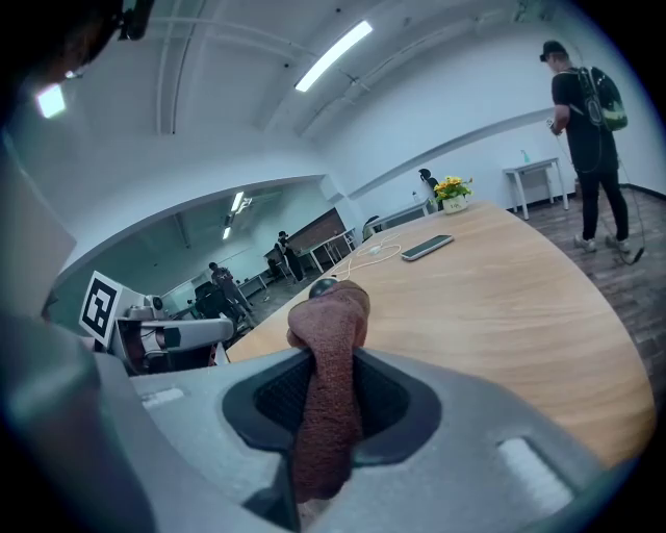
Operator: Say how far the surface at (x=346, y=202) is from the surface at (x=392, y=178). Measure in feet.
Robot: 3.8 feet
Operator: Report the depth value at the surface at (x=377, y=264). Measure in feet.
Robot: 1.8 feet
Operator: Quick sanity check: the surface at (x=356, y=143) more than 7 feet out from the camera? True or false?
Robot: true
